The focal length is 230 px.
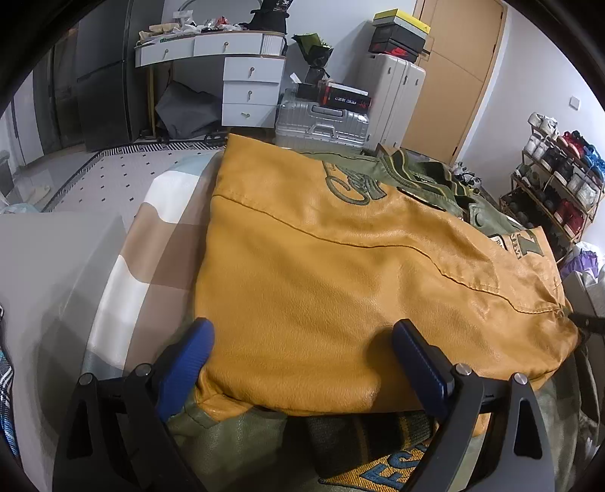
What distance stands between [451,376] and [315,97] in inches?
50.39

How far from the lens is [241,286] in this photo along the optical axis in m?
0.124

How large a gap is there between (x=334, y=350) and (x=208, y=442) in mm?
78

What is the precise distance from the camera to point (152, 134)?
47.60 inches

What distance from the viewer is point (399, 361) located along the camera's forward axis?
97 mm

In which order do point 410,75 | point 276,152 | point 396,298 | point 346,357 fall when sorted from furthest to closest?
1. point 410,75
2. point 276,152
3. point 396,298
4. point 346,357

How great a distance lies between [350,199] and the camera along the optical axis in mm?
183

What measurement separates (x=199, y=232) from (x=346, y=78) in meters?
1.795

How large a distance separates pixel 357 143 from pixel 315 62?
27.60 inches

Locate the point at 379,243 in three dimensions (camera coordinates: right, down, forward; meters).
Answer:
(0.058, -0.009, 0.167)

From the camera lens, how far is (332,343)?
0.358ft

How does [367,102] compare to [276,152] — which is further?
[367,102]

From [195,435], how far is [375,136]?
1515 mm

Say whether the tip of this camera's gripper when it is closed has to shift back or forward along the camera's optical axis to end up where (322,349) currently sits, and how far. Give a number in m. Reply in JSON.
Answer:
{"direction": "back", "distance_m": 0.024}

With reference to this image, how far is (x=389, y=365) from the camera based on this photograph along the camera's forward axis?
102 millimetres

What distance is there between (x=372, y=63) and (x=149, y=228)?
1.576 metres

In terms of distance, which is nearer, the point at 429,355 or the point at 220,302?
the point at 429,355

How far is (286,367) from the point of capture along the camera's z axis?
0.320 ft

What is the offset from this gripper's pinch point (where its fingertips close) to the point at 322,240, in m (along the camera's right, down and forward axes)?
(0.014, -0.045, 0.028)

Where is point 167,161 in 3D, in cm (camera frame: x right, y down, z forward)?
(-71.3, -50.0, 99.7)

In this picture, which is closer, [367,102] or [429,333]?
[429,333]

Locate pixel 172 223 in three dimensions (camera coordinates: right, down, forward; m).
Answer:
(-0.100, -0.025, 0.157)

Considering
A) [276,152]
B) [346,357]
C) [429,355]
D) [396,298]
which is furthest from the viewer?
[276,152]

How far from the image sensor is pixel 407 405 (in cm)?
8.9

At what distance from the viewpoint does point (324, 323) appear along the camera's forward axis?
0.376ft

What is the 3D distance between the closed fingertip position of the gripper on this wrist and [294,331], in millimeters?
20

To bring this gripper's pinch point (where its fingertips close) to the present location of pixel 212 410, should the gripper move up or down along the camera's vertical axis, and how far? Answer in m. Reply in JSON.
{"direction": "down", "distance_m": 0.036}
